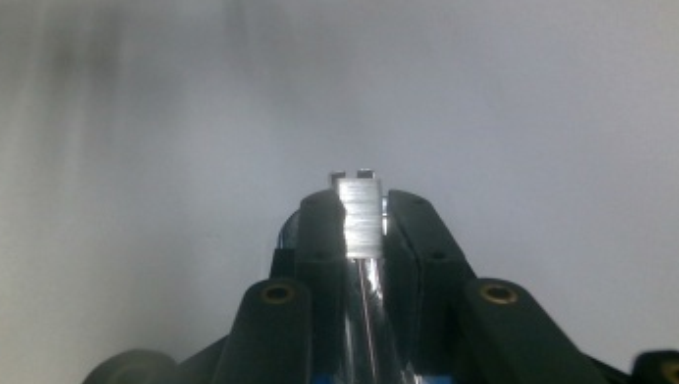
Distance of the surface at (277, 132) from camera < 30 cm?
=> Yes
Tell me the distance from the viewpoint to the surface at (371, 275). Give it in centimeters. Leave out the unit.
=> 9.1
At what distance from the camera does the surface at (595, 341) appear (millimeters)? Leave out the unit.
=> 147
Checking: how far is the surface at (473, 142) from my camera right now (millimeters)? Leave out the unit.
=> 195
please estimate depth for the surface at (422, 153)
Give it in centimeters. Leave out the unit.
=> 19.2
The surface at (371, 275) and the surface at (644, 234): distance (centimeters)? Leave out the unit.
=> 13.6
